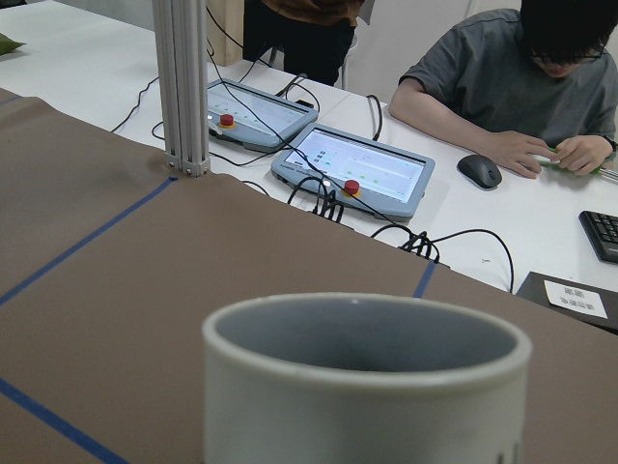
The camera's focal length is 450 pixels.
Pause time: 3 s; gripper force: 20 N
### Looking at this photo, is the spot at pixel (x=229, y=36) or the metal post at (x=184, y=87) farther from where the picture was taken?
The spot at pixel (x=229, y=36).

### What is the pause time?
3 s

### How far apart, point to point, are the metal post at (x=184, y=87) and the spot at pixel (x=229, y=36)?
769 millimeters.

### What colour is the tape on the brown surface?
The tape is blue.

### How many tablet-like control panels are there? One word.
Two

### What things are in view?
In view are a cup-like container, two control panels with screens, a metal post, cables, a computer mouse, part of a keyboard, blue tape and two people.

